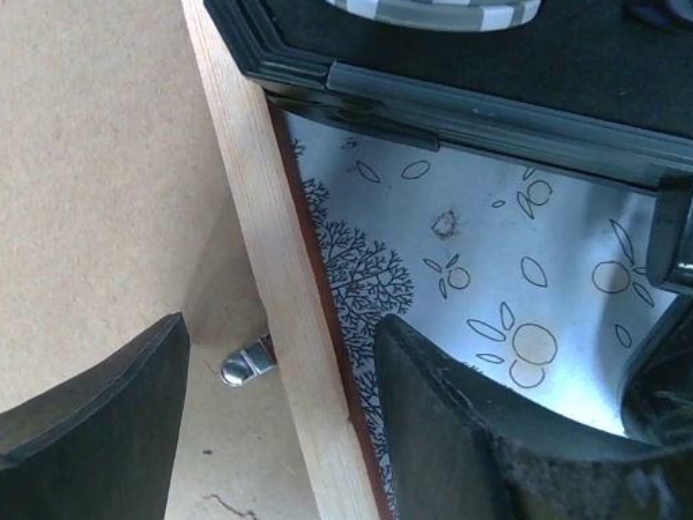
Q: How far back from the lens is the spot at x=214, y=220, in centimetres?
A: 15.5 centimetres
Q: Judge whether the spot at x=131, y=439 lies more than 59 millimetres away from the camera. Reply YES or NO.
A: YES
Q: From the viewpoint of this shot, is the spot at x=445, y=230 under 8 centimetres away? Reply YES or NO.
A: NO
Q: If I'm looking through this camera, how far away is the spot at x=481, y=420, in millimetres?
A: 81 millimetres
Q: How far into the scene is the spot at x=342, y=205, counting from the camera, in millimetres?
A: 154 millimetres
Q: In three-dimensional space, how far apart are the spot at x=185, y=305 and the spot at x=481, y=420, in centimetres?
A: 9.8 centimetres
